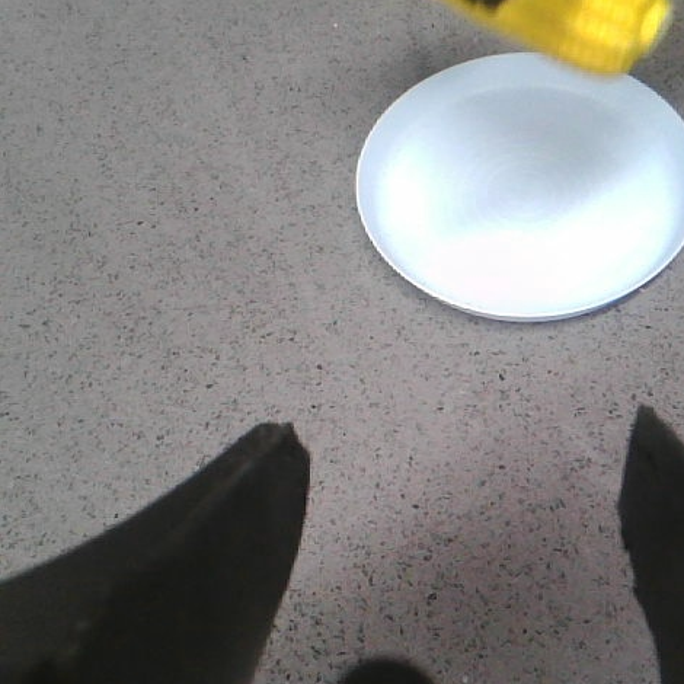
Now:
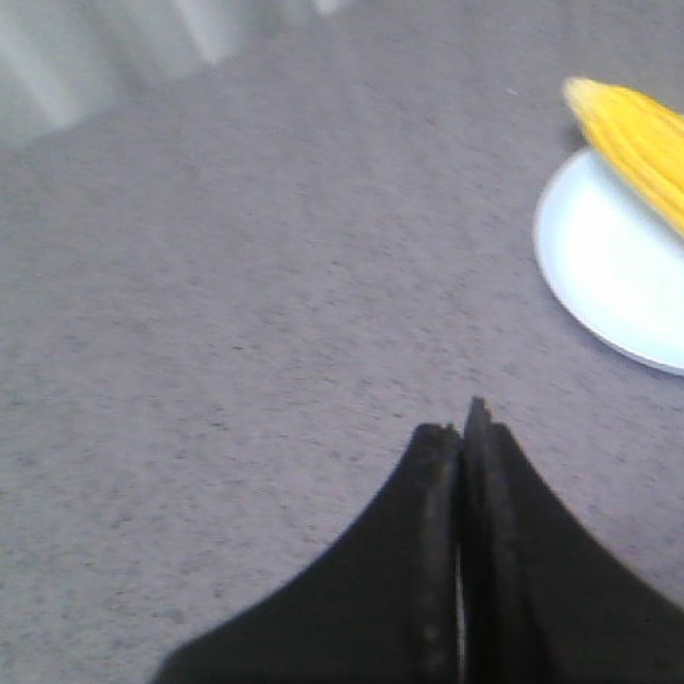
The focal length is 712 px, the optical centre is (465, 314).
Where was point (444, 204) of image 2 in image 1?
[257, 152]
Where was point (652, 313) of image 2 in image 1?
[470, 258]
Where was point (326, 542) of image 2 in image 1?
hidden
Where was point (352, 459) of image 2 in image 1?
[162, 435]
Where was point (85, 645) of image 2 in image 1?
out of view
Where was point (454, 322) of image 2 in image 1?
[270, 280]
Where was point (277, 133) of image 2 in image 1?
[67, 77]
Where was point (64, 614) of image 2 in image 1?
out of view
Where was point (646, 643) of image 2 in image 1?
on the gripper
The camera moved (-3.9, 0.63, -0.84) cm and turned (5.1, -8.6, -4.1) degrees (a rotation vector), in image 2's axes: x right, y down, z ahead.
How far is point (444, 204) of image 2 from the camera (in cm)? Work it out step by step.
In image 1: (257, 152)
Lens distortion: small
With the camera's turn undone = (257, 152) rotated by (-5.1, 8.6, 4.1) degrees = (381, 211)
Parallax in x = 381 - 444 = -63 px
Pixels from centre = 381 - 465 = -84 px
Depth = (focal length * move right - pixels from centre * move ahead) / parallax = (712 * (-3.9) - (-84) * (-0.84)) / (-63) = (-2776.8 - 70.56) / (-63) = -2847.36 / (-63) = 45.2 cm
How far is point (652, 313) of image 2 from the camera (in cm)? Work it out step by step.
In image 1: (470, 258)
Lens distortion: small
With the camera's turn undone = (470, 258) rotated by (-5.1, 8.6, 4.1) degrees = (579, 326)
Parallax in x = 579 - 652 = -73 px
Pixels from centre = 579 - 465 = 114 px
Depth = (focal length * move right - pixels from centre * move ahead) / parallax = (712 * (-3.9) - 114 * (-0.84)) / (-73) = (-2776.8 - (-95.76)) / (-73) = -2681.04 / (-73) = 36.7 cm
